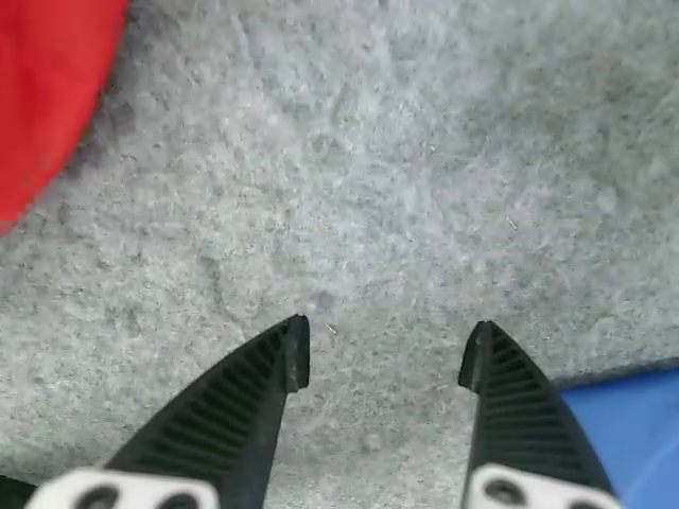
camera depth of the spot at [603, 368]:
0.221 meters.
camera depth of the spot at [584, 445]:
0.084 meters.
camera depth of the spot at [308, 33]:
0.159 meters.
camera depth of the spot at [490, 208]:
0.186 meters.
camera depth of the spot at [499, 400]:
0.098 meters.
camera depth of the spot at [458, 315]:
0.210 meters.
